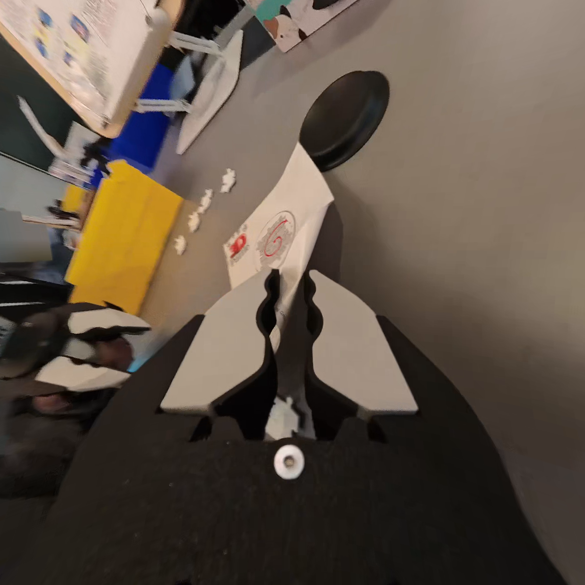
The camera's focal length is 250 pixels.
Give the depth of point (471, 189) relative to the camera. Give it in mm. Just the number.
138
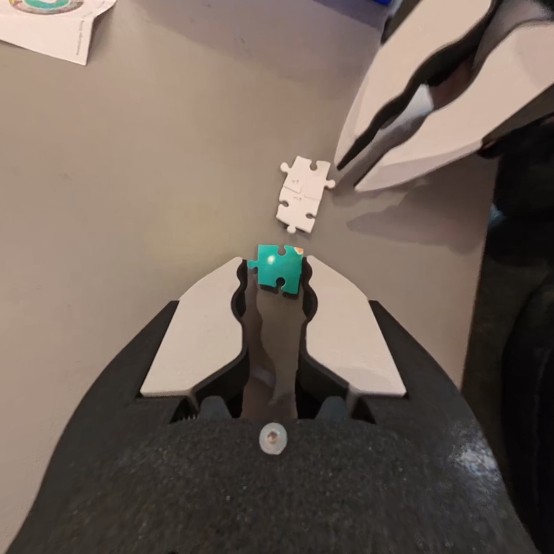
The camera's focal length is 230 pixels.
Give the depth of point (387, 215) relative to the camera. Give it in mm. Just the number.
171
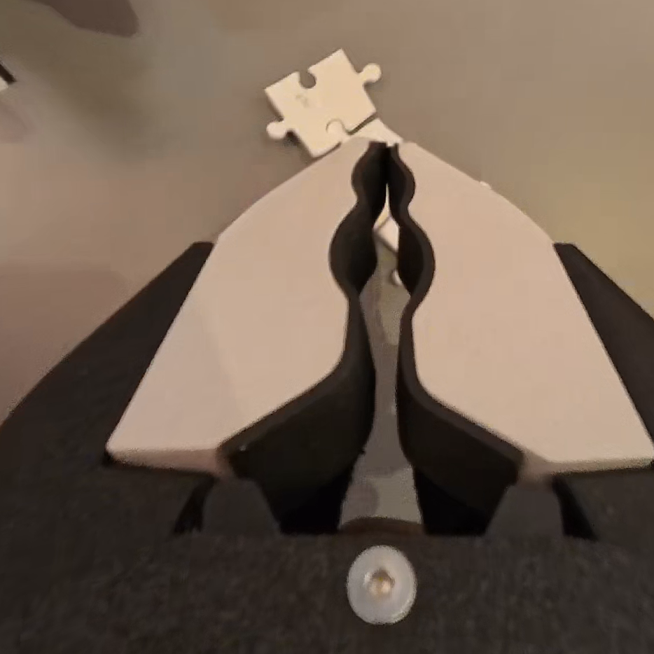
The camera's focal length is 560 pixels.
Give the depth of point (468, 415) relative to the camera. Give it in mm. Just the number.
70
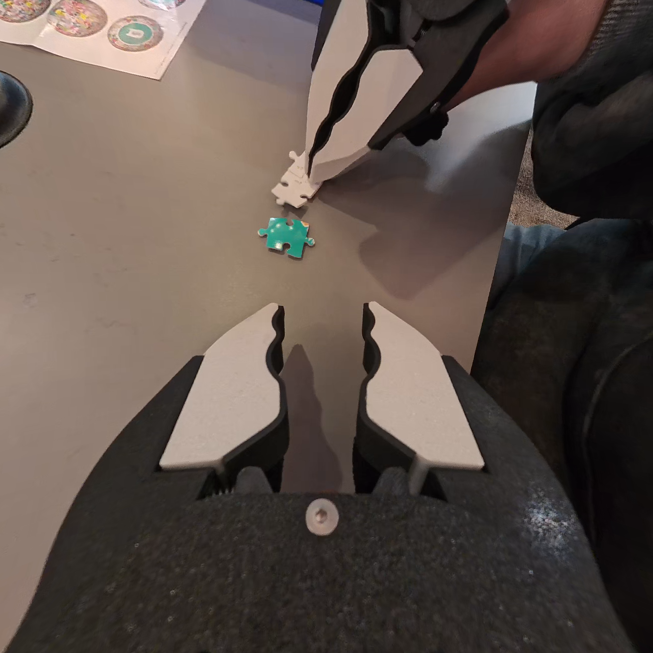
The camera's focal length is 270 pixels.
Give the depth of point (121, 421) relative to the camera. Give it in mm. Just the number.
155
